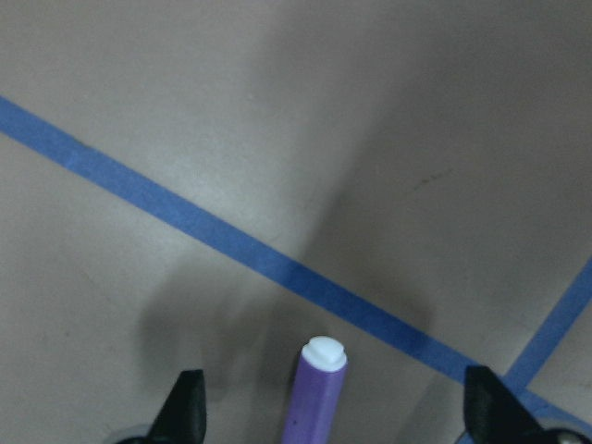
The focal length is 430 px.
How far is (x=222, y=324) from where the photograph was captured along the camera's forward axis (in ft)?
0.486

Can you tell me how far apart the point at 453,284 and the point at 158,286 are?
0.101 m

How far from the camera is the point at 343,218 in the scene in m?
0.142

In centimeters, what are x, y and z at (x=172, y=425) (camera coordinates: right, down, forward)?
(-3.3, 5.2, 11.1)

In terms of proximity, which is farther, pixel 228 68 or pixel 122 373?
pixel 122 373

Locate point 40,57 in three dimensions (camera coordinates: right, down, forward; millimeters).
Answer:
(-77, -50, 128)

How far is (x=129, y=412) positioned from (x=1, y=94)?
0.372 feet

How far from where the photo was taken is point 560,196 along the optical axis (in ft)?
0.471

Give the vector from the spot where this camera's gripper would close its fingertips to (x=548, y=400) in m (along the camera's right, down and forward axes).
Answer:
(0.081, 0.009, 0.000)

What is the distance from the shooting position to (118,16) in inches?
4.97

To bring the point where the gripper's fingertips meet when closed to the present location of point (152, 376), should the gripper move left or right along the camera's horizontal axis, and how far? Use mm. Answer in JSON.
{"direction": "left", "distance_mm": 64}

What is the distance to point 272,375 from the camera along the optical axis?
153 mm

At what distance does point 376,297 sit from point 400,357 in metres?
0.025

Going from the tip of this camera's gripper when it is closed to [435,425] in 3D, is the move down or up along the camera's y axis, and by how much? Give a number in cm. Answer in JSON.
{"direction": "down", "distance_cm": 1.8}

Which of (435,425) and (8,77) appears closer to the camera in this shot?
(8,77)

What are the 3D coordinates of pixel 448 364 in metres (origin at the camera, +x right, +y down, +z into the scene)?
(0.054, 0.051, 0.155)

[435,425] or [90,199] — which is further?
[435,425]

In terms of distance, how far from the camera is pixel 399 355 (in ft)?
0.504

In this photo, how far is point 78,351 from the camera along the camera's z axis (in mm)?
148

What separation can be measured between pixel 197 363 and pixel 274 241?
0.052 m

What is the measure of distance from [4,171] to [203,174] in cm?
6.2

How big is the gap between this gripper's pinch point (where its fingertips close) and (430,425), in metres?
0.041

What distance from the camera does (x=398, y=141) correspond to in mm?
137

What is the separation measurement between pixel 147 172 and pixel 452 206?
0.328 ft

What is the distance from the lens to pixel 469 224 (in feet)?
0.473
